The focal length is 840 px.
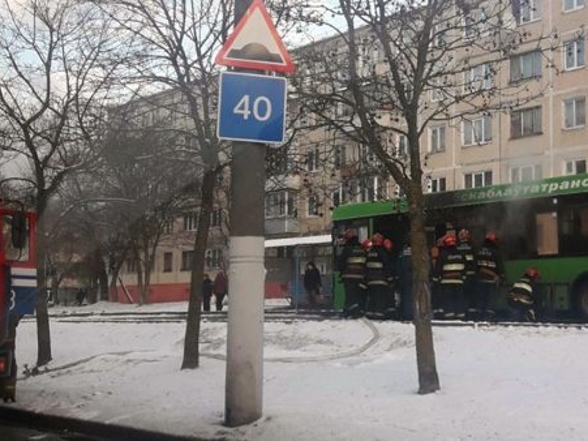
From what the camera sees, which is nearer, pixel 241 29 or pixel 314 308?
pixel 241 29

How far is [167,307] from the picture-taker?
34.4m

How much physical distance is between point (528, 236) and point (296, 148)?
23.4 feet

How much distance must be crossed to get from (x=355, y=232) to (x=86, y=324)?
22.4 ft

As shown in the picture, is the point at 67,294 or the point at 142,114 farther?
the point at 67,294

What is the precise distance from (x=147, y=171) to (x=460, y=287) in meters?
6.10

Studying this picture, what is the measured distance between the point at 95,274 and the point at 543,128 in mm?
29059

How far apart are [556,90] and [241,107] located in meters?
32.9

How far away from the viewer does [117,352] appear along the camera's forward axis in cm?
1447

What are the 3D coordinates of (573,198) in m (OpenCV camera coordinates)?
(5.59, -0.43, 16.72)

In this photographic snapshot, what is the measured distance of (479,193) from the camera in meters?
18.2

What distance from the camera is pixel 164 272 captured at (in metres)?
69.5

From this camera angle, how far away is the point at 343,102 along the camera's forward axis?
938 cm

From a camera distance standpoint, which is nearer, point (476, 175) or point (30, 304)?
point (30, 304)

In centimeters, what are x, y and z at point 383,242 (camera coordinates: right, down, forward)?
(175, 42, 1640)

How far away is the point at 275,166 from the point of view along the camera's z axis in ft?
37.7

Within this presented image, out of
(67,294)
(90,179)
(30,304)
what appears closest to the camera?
(30,304)

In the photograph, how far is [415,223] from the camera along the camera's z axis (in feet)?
30.0

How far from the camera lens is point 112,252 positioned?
46970mm

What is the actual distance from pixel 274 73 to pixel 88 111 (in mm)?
6393

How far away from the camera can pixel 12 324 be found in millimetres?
9490

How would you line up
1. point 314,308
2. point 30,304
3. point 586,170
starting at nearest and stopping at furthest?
point 30,304
point 314,308
point 586,170

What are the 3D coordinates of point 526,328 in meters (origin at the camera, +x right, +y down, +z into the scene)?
(3.35, 1.55, 12.06)
